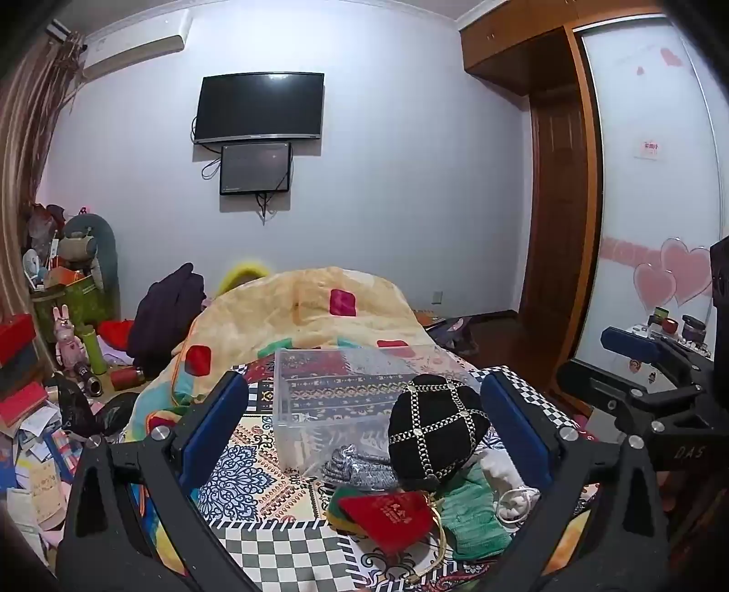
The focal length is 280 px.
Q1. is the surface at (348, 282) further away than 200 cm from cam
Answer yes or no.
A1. No

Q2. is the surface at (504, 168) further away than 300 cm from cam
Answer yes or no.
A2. No

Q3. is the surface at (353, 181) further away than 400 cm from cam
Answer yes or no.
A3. No

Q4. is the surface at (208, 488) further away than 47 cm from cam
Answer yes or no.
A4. No

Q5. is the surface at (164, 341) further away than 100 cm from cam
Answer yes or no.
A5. No

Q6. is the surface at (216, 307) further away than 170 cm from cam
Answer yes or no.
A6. No

